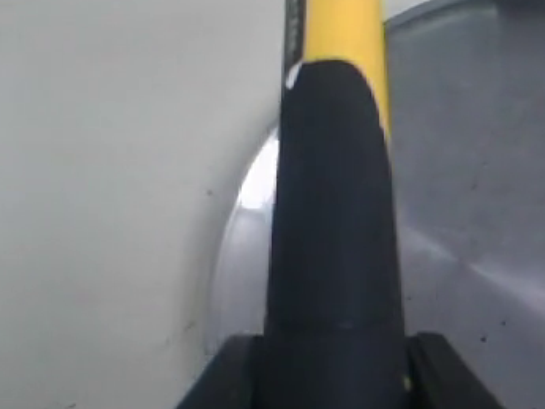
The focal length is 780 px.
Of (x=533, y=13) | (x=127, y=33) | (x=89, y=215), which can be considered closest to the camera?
(x=533, y=13)

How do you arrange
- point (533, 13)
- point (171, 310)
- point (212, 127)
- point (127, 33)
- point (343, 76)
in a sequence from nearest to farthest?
point (343, 76), point (533, 13), point (171, 310), point (212, 127), point (127, 33)

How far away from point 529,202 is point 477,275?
0.098ft

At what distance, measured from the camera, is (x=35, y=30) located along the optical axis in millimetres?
523

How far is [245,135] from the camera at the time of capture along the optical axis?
1.183ft

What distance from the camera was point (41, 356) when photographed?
39.0 centimetres

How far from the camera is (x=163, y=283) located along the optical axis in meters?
0.356

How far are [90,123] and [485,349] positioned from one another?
0.274 m

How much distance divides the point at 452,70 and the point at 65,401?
0.227 meters

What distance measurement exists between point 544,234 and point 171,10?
26.5cm

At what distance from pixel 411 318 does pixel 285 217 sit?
0.567 ft

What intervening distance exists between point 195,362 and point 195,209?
7.2 cm

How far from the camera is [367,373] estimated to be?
0.303ft

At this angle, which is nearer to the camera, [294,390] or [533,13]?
[294,390]

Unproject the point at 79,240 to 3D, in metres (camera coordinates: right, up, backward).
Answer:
(-0.098, -0.018, -0.407)

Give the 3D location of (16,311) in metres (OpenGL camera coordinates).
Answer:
(-0.131, -0.055, -0.416)

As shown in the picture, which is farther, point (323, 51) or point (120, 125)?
point (120, 125)

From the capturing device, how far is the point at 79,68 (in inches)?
18.60

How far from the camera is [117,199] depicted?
401 mm

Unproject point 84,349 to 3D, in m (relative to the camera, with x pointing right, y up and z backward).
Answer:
(-0.086, -0.067, -0.371)

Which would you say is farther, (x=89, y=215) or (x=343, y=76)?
(x=89, y=215)

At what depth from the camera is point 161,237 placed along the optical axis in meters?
0.369

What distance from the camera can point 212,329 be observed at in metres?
0.305
